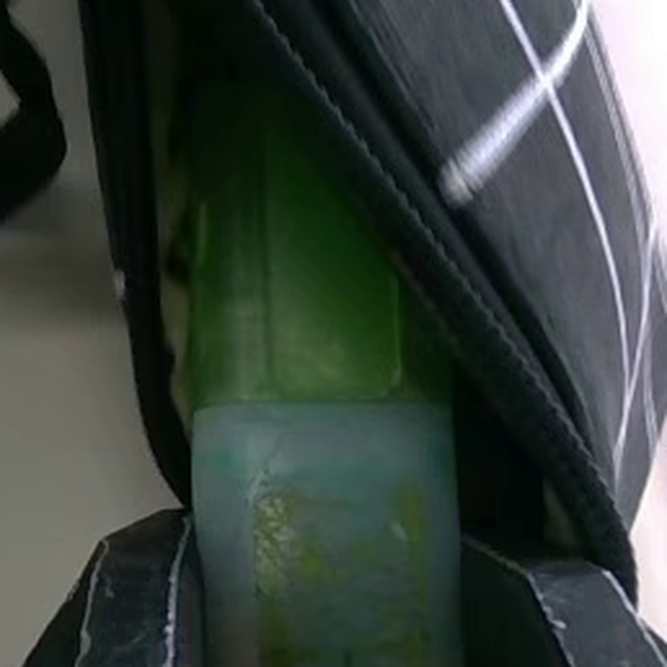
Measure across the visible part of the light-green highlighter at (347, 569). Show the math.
True span: about 2.2 cm
Edge pixels: (206, 577), (459, 564)
Apparent span = sqrt((459 - 206)^2 + (577 - 564)^2) = 253 px
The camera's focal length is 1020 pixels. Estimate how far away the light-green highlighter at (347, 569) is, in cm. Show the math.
Distance from the camera = focal length * true span / apparent span = 1020 * 2.2 / 253 = 8.9 cm
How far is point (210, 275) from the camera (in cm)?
9.1
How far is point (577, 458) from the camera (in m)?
0.084
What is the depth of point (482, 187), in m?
0.085
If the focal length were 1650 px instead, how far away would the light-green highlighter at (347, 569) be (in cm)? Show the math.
Distance from the camera = focal length * true span / apparent span = 1650 * 2.2 / 253 = 14.3 cm
